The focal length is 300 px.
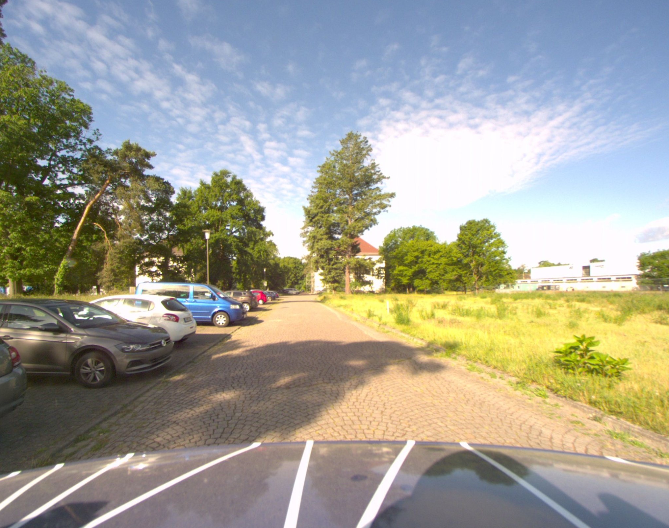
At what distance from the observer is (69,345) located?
4.41 metres

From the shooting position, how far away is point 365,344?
9.18 metres

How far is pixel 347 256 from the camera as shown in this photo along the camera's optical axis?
59196 millimetres

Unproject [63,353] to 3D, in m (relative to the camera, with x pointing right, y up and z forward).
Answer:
(-4.36, -1.42, 4.36)

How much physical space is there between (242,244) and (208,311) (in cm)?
5044

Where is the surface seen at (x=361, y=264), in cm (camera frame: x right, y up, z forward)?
(418, -21, 4950)

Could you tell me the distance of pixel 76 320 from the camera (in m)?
5.07

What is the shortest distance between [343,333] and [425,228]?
73575 mm

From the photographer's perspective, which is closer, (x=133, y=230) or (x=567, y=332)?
(x=567, y=332)

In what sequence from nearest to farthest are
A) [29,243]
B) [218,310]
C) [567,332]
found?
[567,332] < [218,310] < [29,243]

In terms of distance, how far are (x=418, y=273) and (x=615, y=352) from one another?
63157 mm

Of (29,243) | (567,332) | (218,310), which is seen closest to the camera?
(567,332)

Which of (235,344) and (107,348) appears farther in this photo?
(235,344)

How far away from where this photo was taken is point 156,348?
5.20 m

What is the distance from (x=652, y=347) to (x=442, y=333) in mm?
5102

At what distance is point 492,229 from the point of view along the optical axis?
44193mm

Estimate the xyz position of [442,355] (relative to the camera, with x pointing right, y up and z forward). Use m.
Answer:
(2.68, -2.31, 7.59)

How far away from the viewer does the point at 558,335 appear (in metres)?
9.91

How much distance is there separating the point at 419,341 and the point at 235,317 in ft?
25.4

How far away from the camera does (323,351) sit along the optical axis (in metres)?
7.94

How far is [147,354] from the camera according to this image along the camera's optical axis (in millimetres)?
4932

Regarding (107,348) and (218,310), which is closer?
(107,348)

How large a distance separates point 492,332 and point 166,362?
9.51 meters
